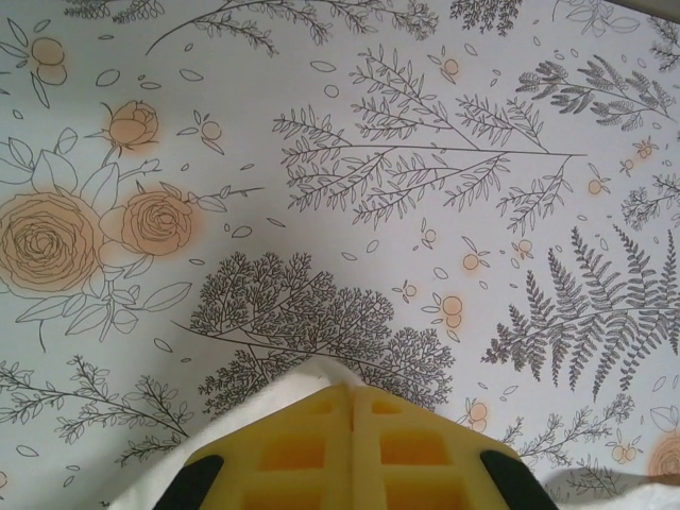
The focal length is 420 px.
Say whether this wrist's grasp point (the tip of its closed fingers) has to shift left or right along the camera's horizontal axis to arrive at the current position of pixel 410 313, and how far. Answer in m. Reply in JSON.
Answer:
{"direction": "right", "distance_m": 0.031}

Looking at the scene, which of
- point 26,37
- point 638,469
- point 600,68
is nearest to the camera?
point 26,37

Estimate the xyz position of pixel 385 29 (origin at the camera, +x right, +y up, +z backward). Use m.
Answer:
(0.019, 0.105, -0.191)

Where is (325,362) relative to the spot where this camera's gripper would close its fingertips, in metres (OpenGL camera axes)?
(-0.010, -0.015, -0.098)

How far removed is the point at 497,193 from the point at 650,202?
0.349 ft

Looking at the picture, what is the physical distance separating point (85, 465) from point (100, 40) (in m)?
0.169

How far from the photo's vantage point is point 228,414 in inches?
7.13

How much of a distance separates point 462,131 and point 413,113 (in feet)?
0.090

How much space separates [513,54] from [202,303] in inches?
7.69

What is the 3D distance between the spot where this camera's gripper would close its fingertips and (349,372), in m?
0.104

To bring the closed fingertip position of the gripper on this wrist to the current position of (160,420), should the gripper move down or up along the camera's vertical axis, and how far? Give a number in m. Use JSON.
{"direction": "down", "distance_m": 0.035}

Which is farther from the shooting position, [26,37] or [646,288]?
[646,288]

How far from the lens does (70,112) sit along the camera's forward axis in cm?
15.8

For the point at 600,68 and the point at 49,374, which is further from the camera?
the point at 600,68

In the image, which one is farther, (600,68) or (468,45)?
(600,68)

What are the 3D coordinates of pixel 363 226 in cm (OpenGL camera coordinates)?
(0.9, 1.3, -19.4)

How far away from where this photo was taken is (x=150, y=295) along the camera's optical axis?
0.170m

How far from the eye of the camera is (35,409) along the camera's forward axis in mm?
160

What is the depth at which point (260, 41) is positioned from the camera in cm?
17.6

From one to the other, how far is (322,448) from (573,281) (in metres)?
0.208

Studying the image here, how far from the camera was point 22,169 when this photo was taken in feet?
0.508

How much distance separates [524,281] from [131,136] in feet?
0.655

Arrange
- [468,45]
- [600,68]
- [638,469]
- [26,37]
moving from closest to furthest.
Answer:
1. [26,37]
2. [468,45]
3. [600,68]
4. [638,469]

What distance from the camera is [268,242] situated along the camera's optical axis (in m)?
0.182

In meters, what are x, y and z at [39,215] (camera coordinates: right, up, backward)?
(-0.117, 0.016, -0.157)

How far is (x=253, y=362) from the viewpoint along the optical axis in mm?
183

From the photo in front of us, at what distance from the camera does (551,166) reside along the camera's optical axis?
22.1cm
